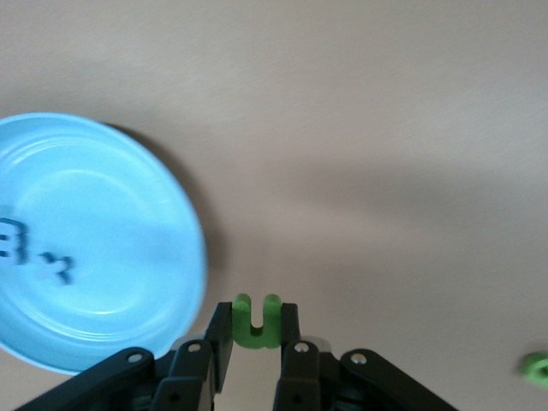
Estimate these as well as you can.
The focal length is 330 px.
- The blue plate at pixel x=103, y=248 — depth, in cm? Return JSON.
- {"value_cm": 25.5}
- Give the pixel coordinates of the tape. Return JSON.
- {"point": null}
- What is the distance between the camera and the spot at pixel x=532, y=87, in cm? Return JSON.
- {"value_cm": 21.8}
